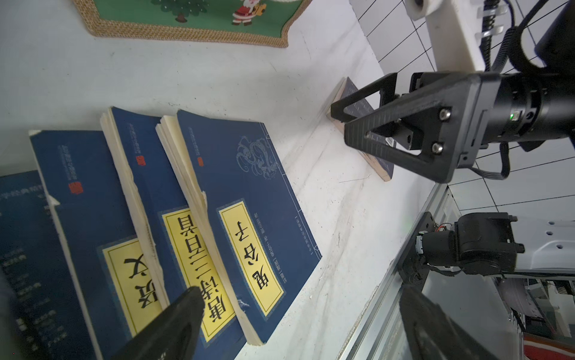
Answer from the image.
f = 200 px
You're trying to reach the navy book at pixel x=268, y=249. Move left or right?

left

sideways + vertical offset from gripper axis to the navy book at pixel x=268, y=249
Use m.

left by 0.029, then down by 0.059

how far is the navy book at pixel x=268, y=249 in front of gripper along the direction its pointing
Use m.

0.087

